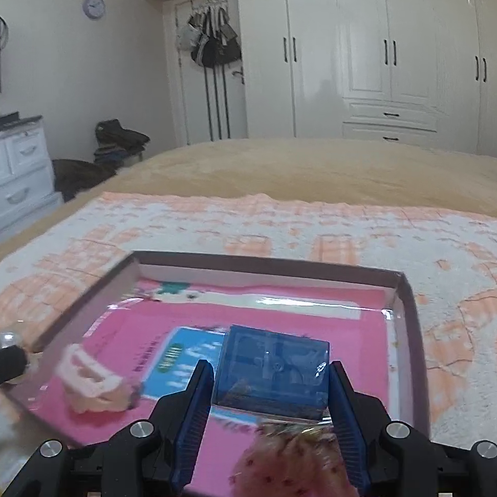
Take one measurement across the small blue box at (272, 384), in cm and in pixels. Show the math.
True size ≈ 3.2 cm
Edge pixels: (267, 414), (281, 333)
Apparent size = √((281 - 267)² + (414 - 333)²) = 82 px
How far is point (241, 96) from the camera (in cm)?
265.4
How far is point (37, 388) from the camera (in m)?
0.213
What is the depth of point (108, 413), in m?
0.203
